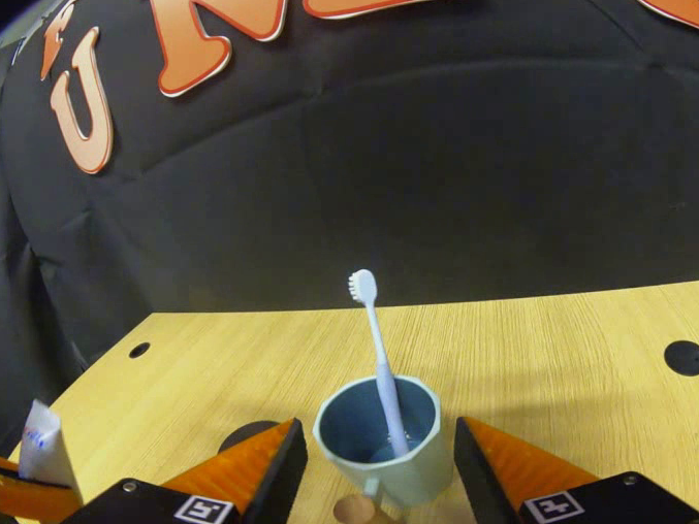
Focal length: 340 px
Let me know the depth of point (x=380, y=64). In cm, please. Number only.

23.7

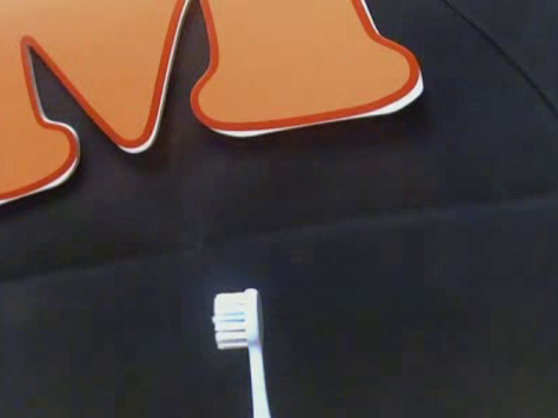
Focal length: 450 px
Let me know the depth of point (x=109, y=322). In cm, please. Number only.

32.7

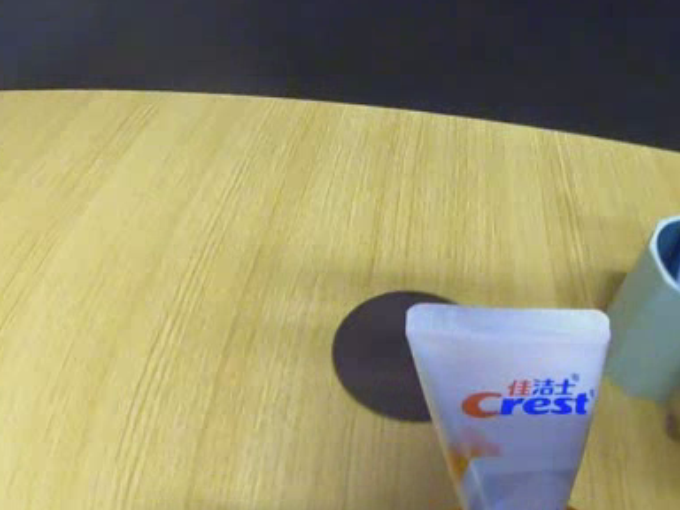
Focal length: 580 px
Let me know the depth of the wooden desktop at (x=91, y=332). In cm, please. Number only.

33.9

